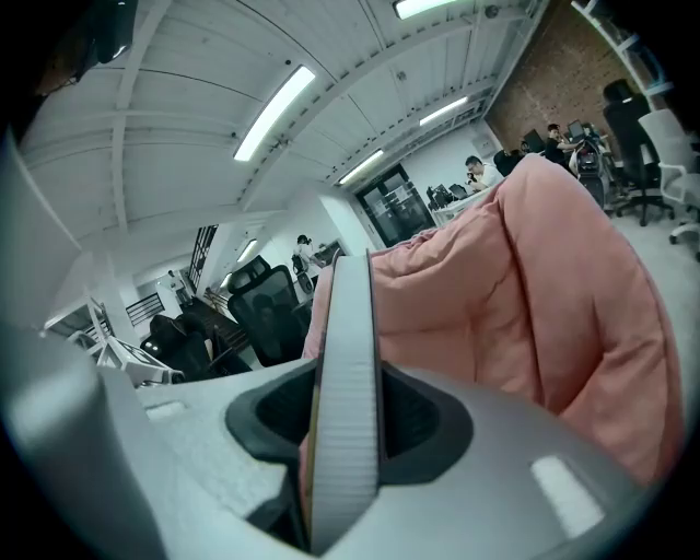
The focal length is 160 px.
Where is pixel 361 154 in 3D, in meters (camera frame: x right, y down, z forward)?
(0.240, -2.969, 3.360)

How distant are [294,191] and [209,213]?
1964mm

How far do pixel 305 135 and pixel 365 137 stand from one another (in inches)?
60.01

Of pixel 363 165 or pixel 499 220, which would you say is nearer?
pixel 499 220

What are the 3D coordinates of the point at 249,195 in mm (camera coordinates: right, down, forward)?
(-1810, -1505, 2476)

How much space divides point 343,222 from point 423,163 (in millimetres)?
3000

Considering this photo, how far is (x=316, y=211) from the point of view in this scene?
11.508 feet

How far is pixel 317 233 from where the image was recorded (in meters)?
3.683

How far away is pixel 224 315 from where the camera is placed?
463.0 centimetres

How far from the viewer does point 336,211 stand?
12.188 ft

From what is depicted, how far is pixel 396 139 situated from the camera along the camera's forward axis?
11.021 feet

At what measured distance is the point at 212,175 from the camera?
5.573 feet

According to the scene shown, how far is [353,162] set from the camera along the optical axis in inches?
137.16

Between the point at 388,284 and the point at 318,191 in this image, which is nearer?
the point at 388,284

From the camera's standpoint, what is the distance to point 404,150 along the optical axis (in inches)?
152.49

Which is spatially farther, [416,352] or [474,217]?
[416,352]

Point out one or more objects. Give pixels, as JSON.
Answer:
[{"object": "pink seat", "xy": [524, 283]}]

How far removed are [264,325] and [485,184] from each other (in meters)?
2.857
